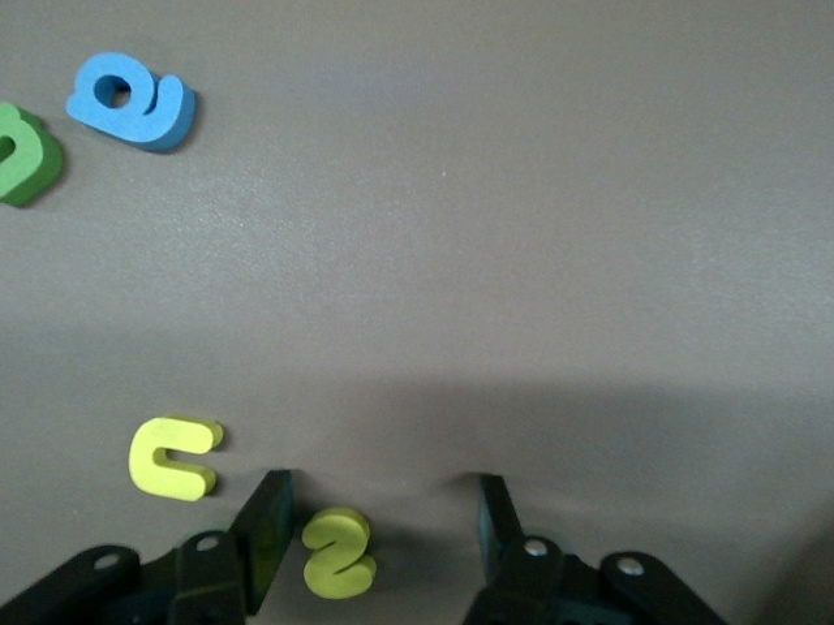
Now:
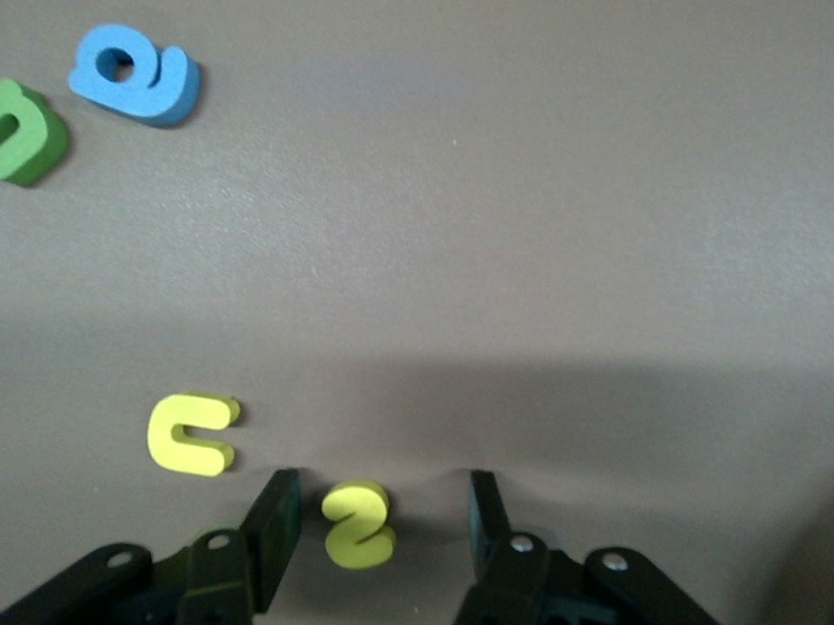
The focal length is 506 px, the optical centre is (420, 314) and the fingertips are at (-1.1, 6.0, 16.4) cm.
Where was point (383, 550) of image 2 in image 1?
[362, 580]
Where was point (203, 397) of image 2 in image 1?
[187, 421]
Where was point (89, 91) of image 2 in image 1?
[86, 116]
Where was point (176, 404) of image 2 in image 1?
[159, 427]
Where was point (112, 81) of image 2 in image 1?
[109, 107]
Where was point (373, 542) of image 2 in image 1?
[352, 572]
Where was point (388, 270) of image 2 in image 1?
[375, 298]
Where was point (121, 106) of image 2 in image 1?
[117, 131]
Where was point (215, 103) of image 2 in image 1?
[210, 130]
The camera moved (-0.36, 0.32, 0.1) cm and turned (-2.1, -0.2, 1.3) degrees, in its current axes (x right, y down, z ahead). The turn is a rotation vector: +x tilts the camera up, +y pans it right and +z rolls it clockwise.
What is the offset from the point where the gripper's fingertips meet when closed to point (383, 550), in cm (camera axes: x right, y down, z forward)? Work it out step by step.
Same point in image 1: (362, 580)
Lens distortion: small
Without the rotation = (362, 580) rotated by (2.1, 0.2, -1.3) degrees = (371, 558)
Parallax in x = 371 - 383 = -12 px
Pixels from centre = 371 - 420 = -49 px
Depth = (focal length · move right - pixels from centre · move ahead) / parallax = (506 · (-0.36) - (-49) · 0.1) / (-12) = (-182.16 - (-4.9)) / (-12) = -177.26 / (-12) = 14.8 cm
Right of the camera = (x - centre x) · depth / focal length = (383 - 420) · 14.8 / 506 = -1.1 cm
Down from the camera = (y - centre y) · depth / focal length = (550 - 314) · 14.8 / 506 = 6.9 cm
Offset = (right, down, depth) - fingertips = (-1.1, 6.9, 14.8) - (-1.1, 6.0, 16.4) = (0.0, 0.9, -1.6) cm
Between the fingers? yes
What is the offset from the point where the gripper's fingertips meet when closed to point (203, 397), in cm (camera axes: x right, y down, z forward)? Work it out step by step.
Same point in image 1: (187, 421)
Lens distortion: small
Without the rotation = (187, 421) rotated by (2.1, 0.2, -1.3) degrees = (193, 407)
Parallax in x = 193 - 203 = -10 px
Pixels from centre = 193 - 420 = -227 px
Depth = (focal length · move right - pixels from centre · move ahead) / parallax = (506 · (-0.36) - (-227) · 0.1) / (-10) = (-182.16 - (-22.7)) / (-10) = -159.46 / (-10) = 15.9 cm
Right of the camera = (x - centre x) · depth / focal length = (203 - 420) · 15.9 / 506 = -6.8 cm
Down from the camera = (y - centre y) · depth / focal length = (397 - 314) · 15.9 / 506 = 2.6 cm
Offset = (right, down, depth) - fingertips = (-6.8, 2.6, 15.9) - (-1.1, 6.0, 16.4) = (-5.7, -3.4, -0.5) cm
Between the fingers? no
